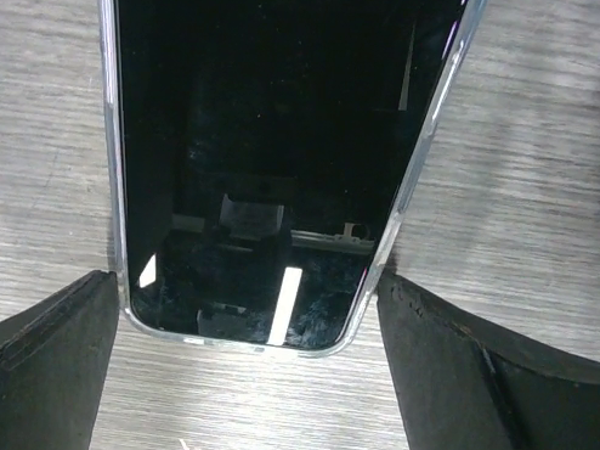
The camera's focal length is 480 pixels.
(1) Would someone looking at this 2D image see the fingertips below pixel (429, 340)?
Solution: no
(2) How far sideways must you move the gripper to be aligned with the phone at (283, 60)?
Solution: 9 mm to the right
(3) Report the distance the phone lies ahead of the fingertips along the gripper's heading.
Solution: 14 mm
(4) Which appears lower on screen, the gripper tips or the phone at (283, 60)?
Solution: the gripper tips
